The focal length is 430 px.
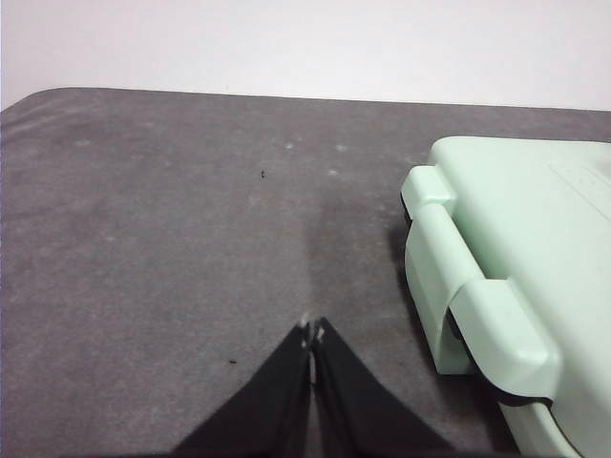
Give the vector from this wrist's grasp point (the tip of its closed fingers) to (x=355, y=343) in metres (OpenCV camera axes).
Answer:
(0.026, 0.041, 0.146)

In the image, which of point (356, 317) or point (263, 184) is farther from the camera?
point (263, 184)

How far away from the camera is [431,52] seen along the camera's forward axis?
2.178ft

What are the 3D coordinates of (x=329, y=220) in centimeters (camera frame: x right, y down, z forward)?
(1.5, -0.8, 38.6)

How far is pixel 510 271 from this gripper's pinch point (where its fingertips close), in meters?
0.128

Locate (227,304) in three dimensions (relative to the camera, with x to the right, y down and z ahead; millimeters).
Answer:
(-57, 51, 290)

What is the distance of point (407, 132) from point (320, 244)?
11.63 inches

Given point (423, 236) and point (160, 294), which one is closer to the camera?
point (423, 236)

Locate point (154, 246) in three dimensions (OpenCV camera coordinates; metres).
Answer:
(-0.124, 0.014, 0.339)

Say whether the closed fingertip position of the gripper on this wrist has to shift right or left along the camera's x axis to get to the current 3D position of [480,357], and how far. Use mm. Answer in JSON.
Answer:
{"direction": "right", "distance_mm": 71}

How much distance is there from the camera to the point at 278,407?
0.077 meters

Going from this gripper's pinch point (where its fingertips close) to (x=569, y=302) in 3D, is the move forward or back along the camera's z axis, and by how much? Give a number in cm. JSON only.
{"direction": "forward", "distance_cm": 6.0}

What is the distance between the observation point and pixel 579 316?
177 mm

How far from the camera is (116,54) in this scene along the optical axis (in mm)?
641

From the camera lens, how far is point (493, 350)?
0.594 ft

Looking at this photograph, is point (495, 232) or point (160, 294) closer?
point (495, 232)

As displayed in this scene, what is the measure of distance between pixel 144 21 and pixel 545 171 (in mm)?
573

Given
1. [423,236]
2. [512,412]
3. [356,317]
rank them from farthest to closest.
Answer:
1. [356,317]
2. [423,236]
3. [512,412]

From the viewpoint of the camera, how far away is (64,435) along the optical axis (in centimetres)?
21.0

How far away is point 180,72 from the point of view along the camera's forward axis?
659mm

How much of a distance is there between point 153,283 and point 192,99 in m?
0.421

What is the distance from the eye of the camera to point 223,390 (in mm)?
236

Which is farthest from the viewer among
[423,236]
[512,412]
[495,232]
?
[423,236]

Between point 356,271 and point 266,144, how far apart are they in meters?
0.251

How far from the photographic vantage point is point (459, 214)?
10.60 inches

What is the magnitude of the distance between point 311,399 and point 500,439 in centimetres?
9.8

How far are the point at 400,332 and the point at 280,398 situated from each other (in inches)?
8.33
